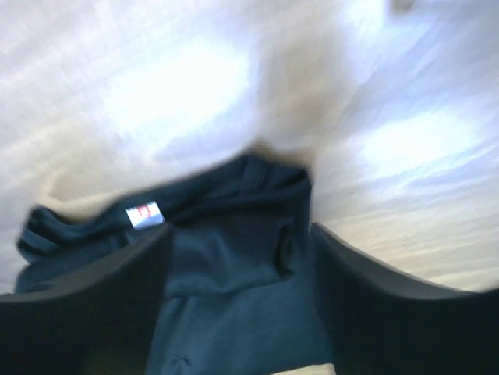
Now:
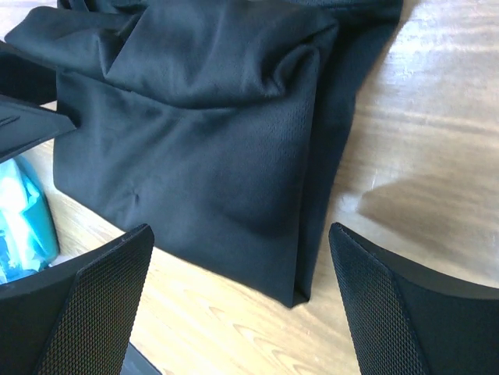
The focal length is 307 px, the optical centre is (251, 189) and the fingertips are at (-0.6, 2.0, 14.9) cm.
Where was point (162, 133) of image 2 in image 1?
[181, 306]
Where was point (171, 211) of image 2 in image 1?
[225, 355]
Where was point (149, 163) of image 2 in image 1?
[182, 331]
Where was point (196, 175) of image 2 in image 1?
[237, 324]
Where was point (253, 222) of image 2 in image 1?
[296, 332]
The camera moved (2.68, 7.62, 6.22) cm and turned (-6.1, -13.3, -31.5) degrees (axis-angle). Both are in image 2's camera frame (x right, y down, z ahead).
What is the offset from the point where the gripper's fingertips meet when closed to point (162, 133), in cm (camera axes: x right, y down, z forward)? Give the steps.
In image 1: (181, 306)
Lens distortion: small
With the camera's turn undone = (181, 306) rotated by (6.1, 13.3, 31.5) degrees = (213, 236)
Shift in y = 236 - 133 = 103 px
Pixels from centre = 236 - 189 = 47 px
Depth = (focal length * move down - pixels from centre * move ahead) / shift = (307 * 7.62 - 47 * 6.22) / 103 = (2339.34 - 292.34) / 103 = 2047 / 103 = 19.9 cm
Right of the camera = (x - centre x) * depth / focal length = (162 - 251) * 19.9 / 307 = -5.8 cm
Down from the camera = (y - centre y) * depth / focal length = (133 - 189) * 19.9 / 307 = -3.6 cm
From the fingertips = (right, down, depth) - fingertips = (-5.8, -3.6, 19.9) - (-0.6, 2.0, 14.9) = (-5.2, -5.6, 5.0) cm
Between the fingers? no
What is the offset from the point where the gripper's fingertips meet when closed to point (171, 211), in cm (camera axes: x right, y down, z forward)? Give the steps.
In image 1: (225, 355)
Lens distortion: small
With the camera's turn undone = (225, 355) rotated by (6.1, 13.3, 31.5) degrees = (223, 297)
Shift in y = 297 - 211 = 86 px
Pixels from centre = 297 - 189 = 108 px
Depth = (focal length * move down - pixels from centre * move ahead) / shift = (307 * 7.62 - 108 * 6.22) / 86 = (2339.34 - 671.76) / 86 = 1667.58 / 86 = 19.4 cm
Right of the camera = (x - centre x) * depth / focal length = (171 - 251) * 19.4 / 307 = -5.1 cm
Down from the camera = (y - centre y) * depth / focal length = (211 - 189) * 19.4 / 307 = 1.4 cm
From the fingertips = (right, down, depth) - fingertips = (-5.1, 1.4, 19.4) - (-0.6, 2.0, 14.9) = (-4.5, -0.6, 4.5) cm
Between the fingers? no
